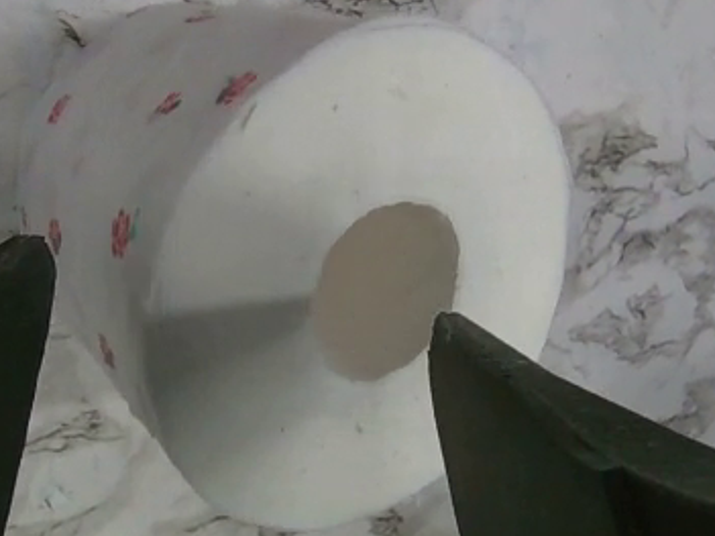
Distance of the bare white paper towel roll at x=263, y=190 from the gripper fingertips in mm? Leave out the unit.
27
